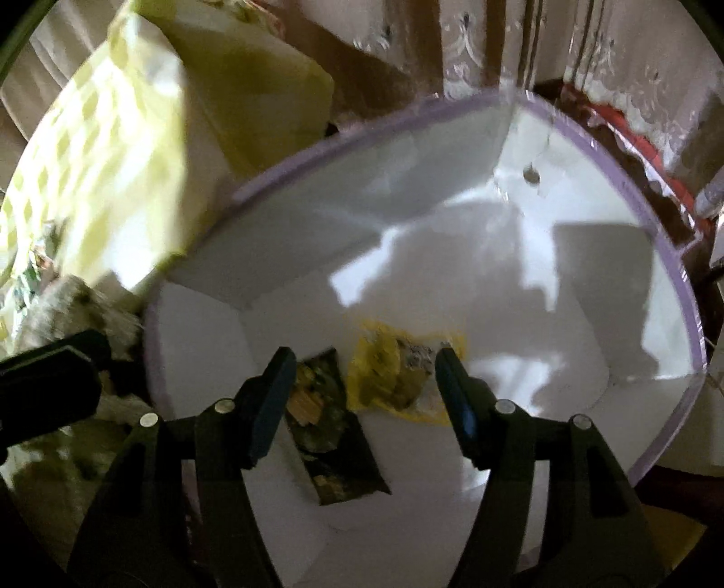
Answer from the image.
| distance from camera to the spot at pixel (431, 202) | 243 millimetres |
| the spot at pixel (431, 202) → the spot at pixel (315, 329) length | 154 millimetres |
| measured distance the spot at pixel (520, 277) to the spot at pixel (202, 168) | 256 millimetres |
